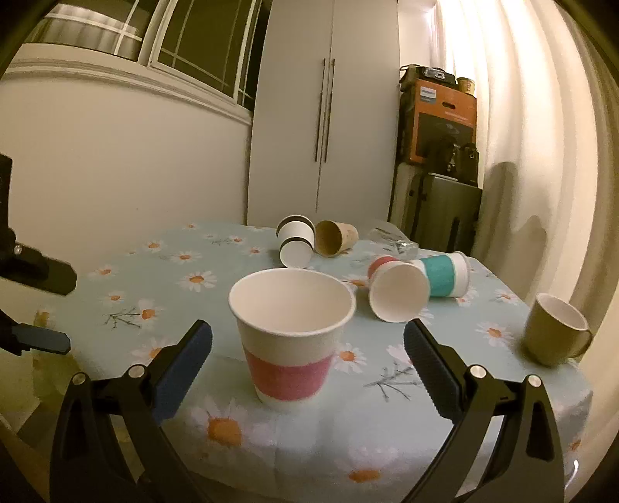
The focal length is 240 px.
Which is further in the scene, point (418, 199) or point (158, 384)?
point (418, 199)

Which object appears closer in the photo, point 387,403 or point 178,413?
point 178,413

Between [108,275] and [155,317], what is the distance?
0.172m

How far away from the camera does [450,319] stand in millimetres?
272

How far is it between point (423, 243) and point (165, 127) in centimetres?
130.6

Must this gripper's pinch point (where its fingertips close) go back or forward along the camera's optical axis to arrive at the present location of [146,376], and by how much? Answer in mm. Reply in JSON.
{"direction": "back", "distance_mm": 68}

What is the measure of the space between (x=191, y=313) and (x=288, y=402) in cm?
16.5

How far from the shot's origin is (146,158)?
2.222 ft

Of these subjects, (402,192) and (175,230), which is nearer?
(175,230)

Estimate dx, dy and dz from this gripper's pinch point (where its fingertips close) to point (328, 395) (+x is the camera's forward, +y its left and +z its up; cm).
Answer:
(3.7, -1.7, -7.4)

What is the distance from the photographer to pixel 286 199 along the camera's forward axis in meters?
1.643

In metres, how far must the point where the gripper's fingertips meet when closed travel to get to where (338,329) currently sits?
0.020

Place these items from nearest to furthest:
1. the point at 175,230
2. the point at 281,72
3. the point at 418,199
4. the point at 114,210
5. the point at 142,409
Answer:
1. the point at 142,409
2. the point at 175,230
3. the point at 114,210
4. the point at 418,199
5. the point at 281,72

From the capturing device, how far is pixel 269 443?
12.3 centimetres

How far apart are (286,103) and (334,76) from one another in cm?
39.5

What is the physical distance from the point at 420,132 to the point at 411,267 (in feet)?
4.054

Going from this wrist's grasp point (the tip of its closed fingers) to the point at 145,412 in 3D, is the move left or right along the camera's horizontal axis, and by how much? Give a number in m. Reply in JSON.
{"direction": "left", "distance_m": 0.048}

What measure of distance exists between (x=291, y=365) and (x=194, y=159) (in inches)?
45.32

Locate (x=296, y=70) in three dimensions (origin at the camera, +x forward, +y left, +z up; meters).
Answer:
(1.295, 0.068, 1.317)

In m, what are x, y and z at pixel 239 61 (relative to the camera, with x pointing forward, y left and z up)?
(1.103, 0.431, 1.266)

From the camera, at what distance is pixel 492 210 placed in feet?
2.793

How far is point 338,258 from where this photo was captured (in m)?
0.449

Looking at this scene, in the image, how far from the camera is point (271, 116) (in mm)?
1445

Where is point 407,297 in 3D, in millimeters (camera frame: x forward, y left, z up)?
(260, -119, -48)

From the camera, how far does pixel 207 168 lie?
3.702 feet

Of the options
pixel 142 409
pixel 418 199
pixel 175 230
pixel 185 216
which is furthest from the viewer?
pixel 418 199

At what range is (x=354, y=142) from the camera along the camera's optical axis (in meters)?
1.437
